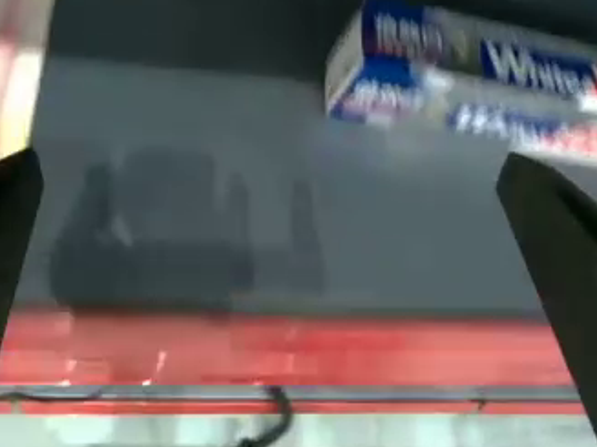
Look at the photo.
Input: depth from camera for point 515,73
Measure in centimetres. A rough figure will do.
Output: I'd say 31cm.
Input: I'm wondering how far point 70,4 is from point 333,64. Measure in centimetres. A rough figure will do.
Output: Estimated: 15cm.
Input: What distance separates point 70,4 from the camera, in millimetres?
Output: 310mm.
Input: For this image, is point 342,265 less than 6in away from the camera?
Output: no
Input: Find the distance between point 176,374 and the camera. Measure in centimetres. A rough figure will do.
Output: 28cm, roughly.
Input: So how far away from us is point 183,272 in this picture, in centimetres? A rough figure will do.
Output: Around 28cm.
